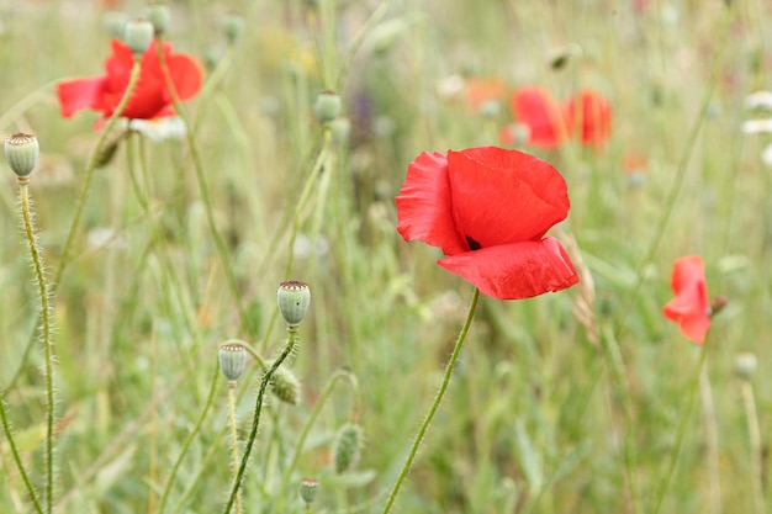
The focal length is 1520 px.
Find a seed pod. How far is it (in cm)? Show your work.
Pixel: (21, 153)
Endpoints: (20, 132), (24, 176)
Span in pixels = √((24 - 20)² + (176 - 132)²) = 44 px
Actual span ≈ 1.5 cm
Depth = focal length × actual span / span in pixels = 1520 × 1.5 / 44 = 51.8 cm
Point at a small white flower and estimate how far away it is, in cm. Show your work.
Pixel: (159, 128)
Endpoints: (128, 127), (184, 128)
Span in pixels = √((184 - 128)² + (128 - 127)²) = 56 px
Actual span ≈ 3.2 cm
Depth = focal length × actual span / span in pixels = 1520 × 3.2 / 56 = 86.9 cm
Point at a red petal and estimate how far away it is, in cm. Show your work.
Pixel: (516, 269)
Endpoints: (440, 265), (574, 269)
Span in pixels = √((574 - 440)² + (269 - 265)²) = 134 px
Actual span ≈ 4.5 cm
Depth = focal length × actual span / span in pixels = 1520 × 4.5 / 134 = 51.0 cm
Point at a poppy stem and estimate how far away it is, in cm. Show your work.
Pixel: (205, 190)
Endpoints: (158, 37), (252, 335)
Span in pixels = √((252 - 158)² + (335 - 37)²) = 312 px
Actual span ≈ 14.5 cm
Depth = focal length × actual span / span in pixels = 1520 × 14.5 / 312 = 70.6 cm
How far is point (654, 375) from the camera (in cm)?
95.5
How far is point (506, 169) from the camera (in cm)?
53.2
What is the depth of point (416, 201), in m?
0.53
